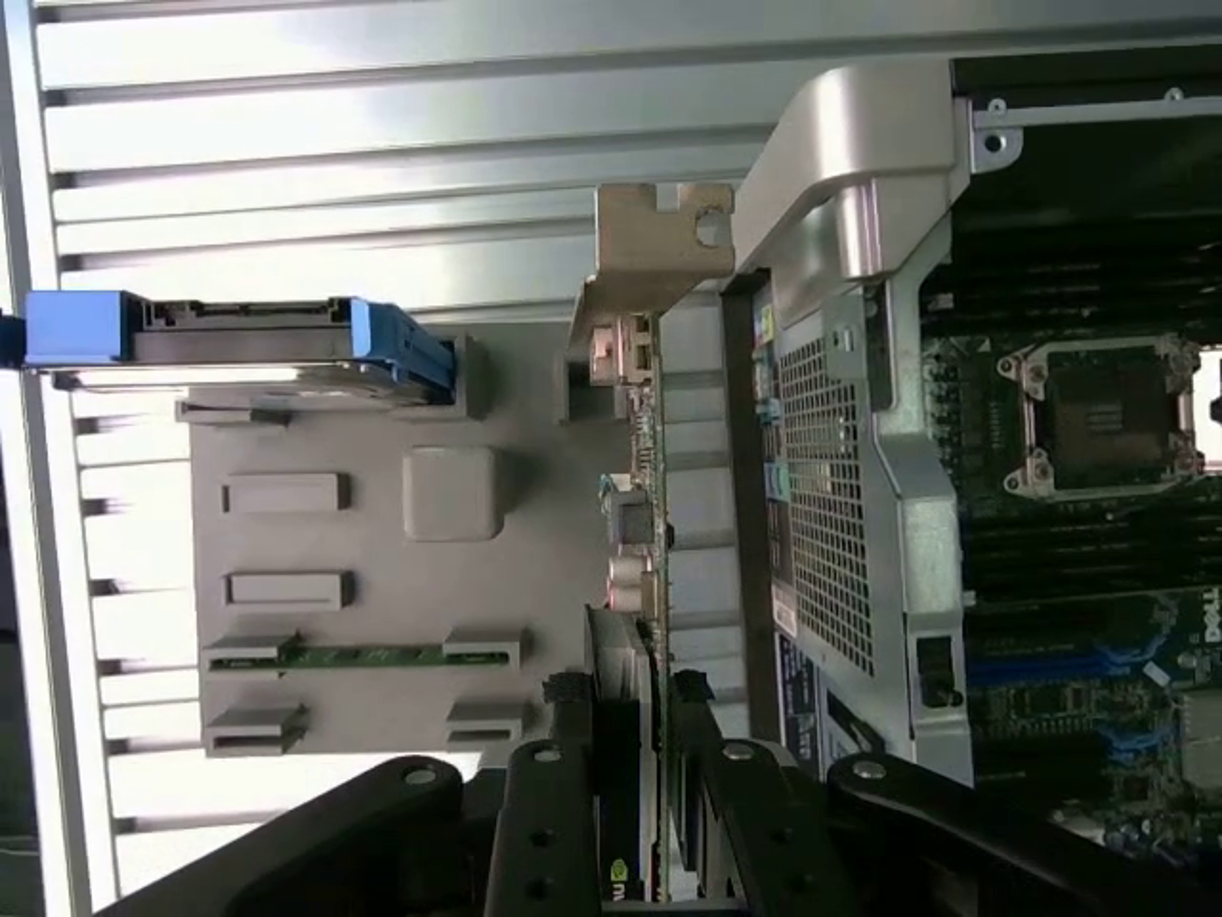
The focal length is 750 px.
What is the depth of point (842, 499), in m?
0.251
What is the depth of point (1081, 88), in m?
0.204
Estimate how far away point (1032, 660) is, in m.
0.357
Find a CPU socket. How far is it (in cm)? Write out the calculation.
Position in the image: (1104, 421)
Edges: (1023, 422), (1191, 413)
Size in the image = √((1191 - 1023)² + (422 - 413)²) = 168 px
Actual size ≈ 8.2 cm
Distance = focal length · actual size / size in the image = 750 · 8.2 / 168 = 36.6 cm
